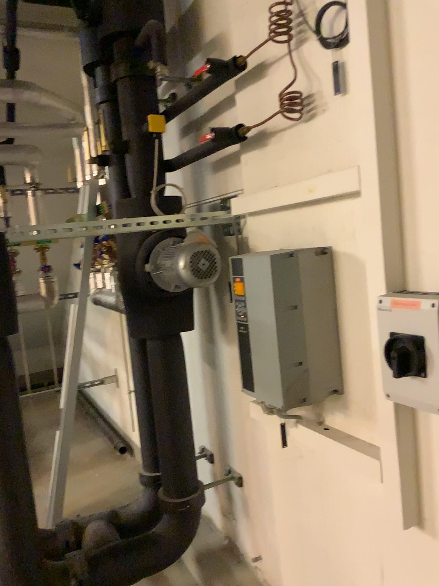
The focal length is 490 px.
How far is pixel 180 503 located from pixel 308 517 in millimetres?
637

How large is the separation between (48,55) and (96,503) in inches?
106

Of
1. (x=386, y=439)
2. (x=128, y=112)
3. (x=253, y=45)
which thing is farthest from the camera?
(x=128, y=112)

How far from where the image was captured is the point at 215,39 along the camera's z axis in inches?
72.2

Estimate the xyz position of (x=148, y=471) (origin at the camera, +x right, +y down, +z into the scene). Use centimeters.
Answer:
(-32, 84, 221)

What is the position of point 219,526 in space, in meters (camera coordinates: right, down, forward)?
(0.00, 1.19, 2.40)

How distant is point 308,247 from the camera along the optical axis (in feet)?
4.61

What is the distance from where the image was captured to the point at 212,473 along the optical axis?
207cm

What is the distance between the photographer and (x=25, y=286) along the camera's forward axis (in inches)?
135

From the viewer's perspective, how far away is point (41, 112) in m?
2.92

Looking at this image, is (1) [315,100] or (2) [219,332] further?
(2) [219,332]

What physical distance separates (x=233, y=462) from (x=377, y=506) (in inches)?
39.9

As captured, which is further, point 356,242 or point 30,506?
point 30,506

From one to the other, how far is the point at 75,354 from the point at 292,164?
247cm

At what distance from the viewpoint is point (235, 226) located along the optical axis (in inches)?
74.7

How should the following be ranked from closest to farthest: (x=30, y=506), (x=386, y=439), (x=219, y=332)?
(x=386, y=439), (x=30, y=506), (x=219, y=332)

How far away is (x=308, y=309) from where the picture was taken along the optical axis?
1.28m

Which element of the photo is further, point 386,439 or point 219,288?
point 219,288

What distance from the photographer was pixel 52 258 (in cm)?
451

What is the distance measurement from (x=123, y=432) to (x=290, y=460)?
2495mm

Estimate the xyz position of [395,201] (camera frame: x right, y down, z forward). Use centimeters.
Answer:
(40, -19, 110)

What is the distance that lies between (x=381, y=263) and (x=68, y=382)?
9.19ft

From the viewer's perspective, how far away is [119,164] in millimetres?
2105
